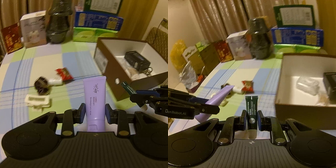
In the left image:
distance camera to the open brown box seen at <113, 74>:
327 mm
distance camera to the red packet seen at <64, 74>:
332 mm
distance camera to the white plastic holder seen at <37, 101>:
248 mm
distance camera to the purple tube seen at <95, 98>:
147 mm
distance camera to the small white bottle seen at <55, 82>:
318 mm
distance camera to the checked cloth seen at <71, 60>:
423 mm
